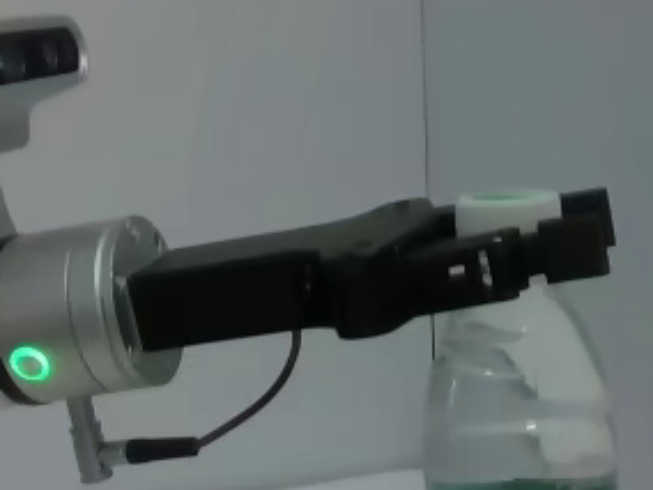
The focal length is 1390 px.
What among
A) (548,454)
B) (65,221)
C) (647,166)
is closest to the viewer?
(548,454)

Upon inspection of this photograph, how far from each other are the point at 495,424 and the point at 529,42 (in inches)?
18.37

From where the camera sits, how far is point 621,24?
0.77 m

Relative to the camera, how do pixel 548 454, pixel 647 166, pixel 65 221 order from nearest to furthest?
pixel 548 454 < pixel 647 166 < pixel 65 221

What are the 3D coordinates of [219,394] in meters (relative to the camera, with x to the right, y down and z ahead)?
(-0.071, 0.099, 0.917)

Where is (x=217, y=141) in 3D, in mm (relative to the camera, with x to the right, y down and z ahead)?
(-71, -67, 902)

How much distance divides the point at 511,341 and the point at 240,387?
513 millimetres

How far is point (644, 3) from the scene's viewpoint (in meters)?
0.75

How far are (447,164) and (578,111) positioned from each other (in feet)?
0.51

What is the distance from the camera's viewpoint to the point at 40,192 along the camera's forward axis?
853mm

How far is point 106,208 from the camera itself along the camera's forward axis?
87.3 cm

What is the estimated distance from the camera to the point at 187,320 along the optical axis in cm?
45.7

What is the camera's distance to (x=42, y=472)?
2.847 ft

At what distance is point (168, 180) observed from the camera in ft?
2.92

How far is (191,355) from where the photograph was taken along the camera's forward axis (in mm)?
908

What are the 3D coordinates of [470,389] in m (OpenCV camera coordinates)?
(0.044, 0.045, 0.429)

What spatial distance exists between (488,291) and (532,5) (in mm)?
453

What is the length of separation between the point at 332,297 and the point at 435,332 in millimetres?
563

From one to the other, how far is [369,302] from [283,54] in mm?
506

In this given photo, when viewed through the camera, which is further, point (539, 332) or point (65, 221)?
point (65, 221)

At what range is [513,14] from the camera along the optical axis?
86.2 centimetres

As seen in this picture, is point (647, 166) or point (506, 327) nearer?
point (506, 327)

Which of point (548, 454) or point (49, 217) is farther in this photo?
point (49, 217)
